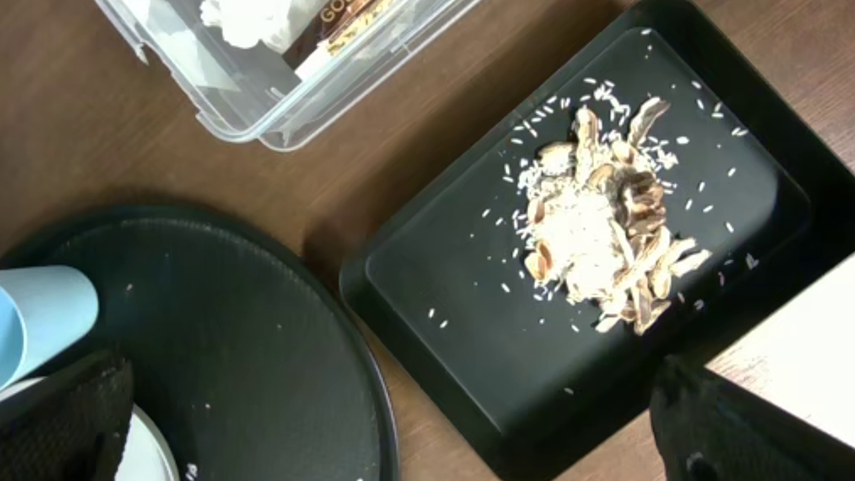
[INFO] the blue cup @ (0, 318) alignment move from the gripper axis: 26.6 cm to the left / 16.8 cm down
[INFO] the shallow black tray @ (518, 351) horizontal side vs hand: right
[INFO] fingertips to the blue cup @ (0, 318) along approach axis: 22.4 cm
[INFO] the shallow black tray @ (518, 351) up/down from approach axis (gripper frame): 18.7 cm down
